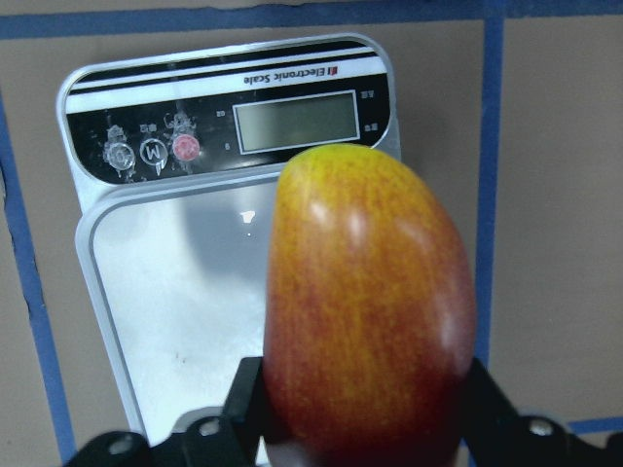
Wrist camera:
Operator: Estimate the distance that separates the point at (41, 313) and the point at (287, 354). (in meters) Answer in JSON.
Robot: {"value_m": 0.162}
Operator: Estimate the distance that separates the point at (340, 197) and the point at (354, 161). (in meters) Answer in JSON.
Robot: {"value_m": 0.015}
Operator: Estimate the distance that separates the point at (378, 61) and the point at (511, 367). (in meters) Answer in JSON.
Robot: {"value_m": 0.187}
Operator: How far away from the viewer does the point at (511, 367) sit in meters? Answer in JSON.
Robot: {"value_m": 0.262}
Operator: Depth of the point at (75, 106) from the viewer in meters? Answer in JSON.
Robot: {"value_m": 0.188}
